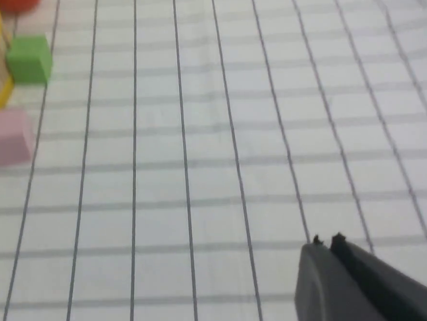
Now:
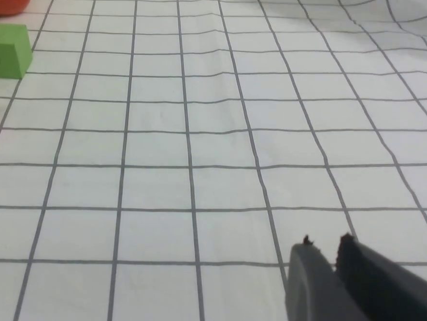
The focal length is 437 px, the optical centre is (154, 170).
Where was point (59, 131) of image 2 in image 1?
[83, 138]
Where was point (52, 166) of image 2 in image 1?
[81, 170]
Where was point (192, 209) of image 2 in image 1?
[187, 204]
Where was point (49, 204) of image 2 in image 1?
[83, 203]
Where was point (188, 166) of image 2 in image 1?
[184, 165]
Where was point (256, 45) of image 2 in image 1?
[242, 33]
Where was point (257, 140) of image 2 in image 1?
[237, 137]
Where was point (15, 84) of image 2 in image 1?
[43, 92]
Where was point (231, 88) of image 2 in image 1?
[218, 85]
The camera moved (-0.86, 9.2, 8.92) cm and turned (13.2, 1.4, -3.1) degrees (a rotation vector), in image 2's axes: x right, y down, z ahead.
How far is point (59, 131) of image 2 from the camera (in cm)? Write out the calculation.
In image 1: (83, 138)
Lens distortion: small
Without the rotation = (83, 138) rotated by (-13.2, -1.4, 3.1) degrees = (70, 235)
Shift in y = 235 - 131 = 104 px
Pixels from centre = 235 - 170 = 65 px
Depth = (focal length · move down - pixels from centre · move ahead) / shift = (437 · 9.2 - 65 · 8.92) / 104 = (4020.4 - 579.8) / 104 = 3440.6 / 104 = 33.1 cm
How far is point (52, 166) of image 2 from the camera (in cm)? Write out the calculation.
In image 1: (81, 170)
Lens distortion: small
Without the rotation = (81, 170) rotated by (-13.2, -1.4, 3.1) degrees = (65, 268)
Shift in y = 268 - 166 = 102 px
Pixels from centre = 268 - 170 = 98 px
Depth = (focal length · move down - pixels from centre · move ahead) / shift = (437 · 9.2 - 98 · 8.92) / 102 = (4020.4 - 874.16) / 102 = 3146.24 / 102 = 30.8 cm
